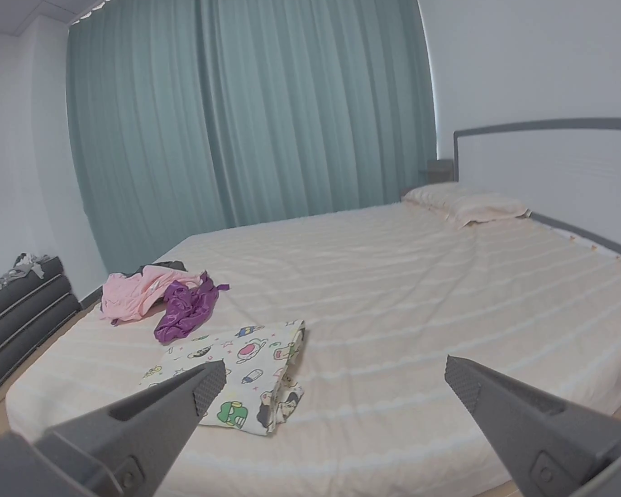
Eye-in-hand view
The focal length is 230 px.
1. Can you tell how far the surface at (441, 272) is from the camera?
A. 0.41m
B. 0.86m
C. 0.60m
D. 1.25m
C.
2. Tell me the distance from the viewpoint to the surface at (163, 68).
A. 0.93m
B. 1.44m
B.
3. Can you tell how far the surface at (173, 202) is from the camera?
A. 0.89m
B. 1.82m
B.
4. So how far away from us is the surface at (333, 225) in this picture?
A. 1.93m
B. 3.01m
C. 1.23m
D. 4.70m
C.
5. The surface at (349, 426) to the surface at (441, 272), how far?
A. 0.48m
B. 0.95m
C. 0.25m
A.
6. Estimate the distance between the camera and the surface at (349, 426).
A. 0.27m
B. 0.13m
A.
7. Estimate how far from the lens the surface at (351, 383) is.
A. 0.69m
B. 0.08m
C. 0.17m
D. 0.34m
D.
